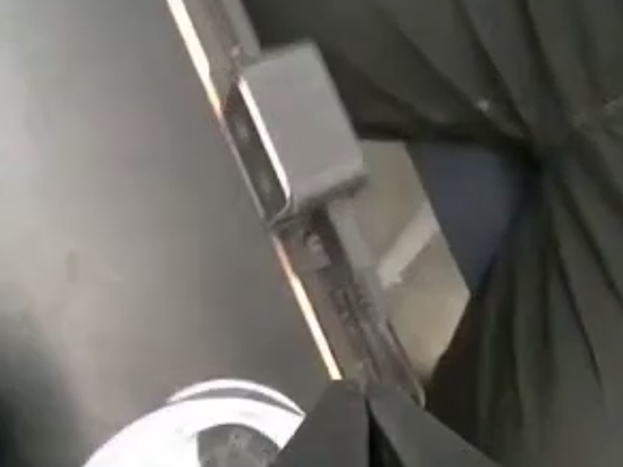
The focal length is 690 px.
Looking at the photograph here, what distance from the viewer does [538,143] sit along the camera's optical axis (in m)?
0.548

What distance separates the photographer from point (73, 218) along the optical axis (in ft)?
0.764

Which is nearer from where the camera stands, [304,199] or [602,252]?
[304,199]

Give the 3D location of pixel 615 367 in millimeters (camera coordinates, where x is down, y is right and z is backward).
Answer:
(96, 217, -489)

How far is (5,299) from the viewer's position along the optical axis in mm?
227

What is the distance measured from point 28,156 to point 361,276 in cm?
11.9

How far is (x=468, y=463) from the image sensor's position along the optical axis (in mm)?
74

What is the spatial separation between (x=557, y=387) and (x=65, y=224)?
1.278ft

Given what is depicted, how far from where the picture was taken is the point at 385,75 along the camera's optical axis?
1.795ft

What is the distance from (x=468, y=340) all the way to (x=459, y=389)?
0.043m

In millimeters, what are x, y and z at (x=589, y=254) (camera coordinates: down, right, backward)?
(16, 205, -512)

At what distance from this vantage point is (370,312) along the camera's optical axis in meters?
0.219

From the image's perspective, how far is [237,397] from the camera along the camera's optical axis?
0.229 m

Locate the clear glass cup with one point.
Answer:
(199, 465)

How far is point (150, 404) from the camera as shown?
228 mm

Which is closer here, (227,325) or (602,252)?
(227,325)

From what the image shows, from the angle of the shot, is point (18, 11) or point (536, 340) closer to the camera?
point (18, 11)

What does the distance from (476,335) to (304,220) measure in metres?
0.372
